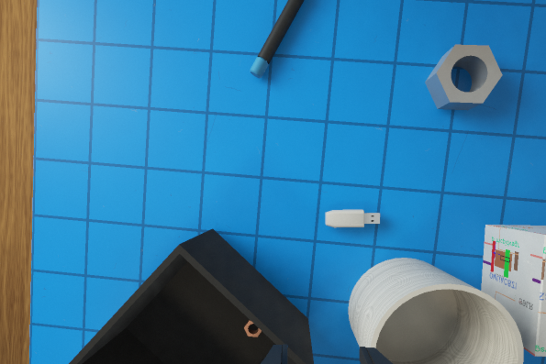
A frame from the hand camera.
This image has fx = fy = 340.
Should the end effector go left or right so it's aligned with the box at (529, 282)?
right

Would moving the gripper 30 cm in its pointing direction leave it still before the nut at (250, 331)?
no

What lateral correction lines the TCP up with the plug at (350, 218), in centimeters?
3.3 cm to the right

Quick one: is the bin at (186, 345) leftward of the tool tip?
yes

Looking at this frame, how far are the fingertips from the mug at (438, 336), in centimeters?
17.5 cm

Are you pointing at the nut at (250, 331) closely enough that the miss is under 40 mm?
no

